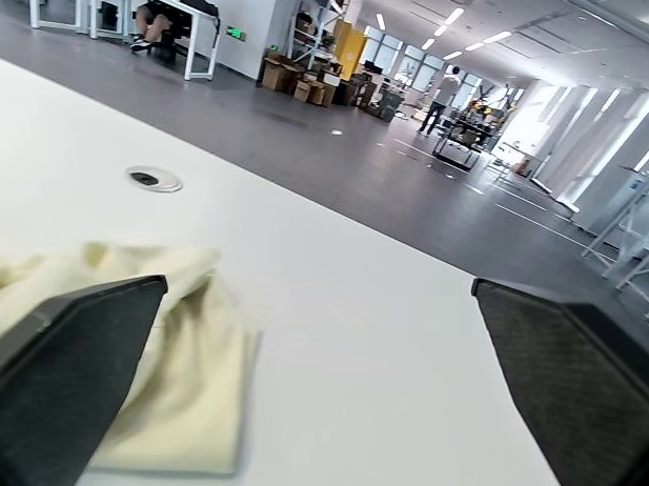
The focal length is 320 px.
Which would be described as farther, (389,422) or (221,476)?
(389,422)

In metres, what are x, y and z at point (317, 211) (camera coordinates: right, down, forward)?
(-0.011, -0.044, 0.457)

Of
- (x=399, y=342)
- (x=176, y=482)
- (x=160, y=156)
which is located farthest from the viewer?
(x=160, y=156)

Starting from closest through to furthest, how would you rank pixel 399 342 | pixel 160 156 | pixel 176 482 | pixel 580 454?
pixel 580 454
pixel 176 482
pixel 399 342
pixel 160 156

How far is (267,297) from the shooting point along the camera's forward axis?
273 mm

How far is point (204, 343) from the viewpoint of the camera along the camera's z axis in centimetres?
21.1

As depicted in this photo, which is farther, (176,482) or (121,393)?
(176,482)

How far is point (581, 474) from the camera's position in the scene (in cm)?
5.4

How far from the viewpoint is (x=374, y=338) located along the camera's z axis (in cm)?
28.1

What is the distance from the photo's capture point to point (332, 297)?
309 millimetres

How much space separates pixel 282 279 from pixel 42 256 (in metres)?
0.178

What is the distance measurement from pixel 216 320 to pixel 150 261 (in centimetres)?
7.3

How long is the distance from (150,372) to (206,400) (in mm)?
36

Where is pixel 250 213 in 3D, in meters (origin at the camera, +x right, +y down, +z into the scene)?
(-0.088, -0.035, 0.383)

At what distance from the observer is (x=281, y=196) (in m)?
0.454

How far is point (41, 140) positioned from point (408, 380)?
0.441m

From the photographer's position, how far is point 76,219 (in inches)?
10.42

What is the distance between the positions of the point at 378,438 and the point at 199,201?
0.294 meters

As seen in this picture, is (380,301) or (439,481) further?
(380,301)

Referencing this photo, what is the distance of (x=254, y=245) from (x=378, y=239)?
7.92 inches

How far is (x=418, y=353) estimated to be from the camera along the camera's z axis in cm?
28.5

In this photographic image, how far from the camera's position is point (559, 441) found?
6.0 centimetres

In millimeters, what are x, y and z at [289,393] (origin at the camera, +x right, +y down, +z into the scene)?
(-23, 100, 204)
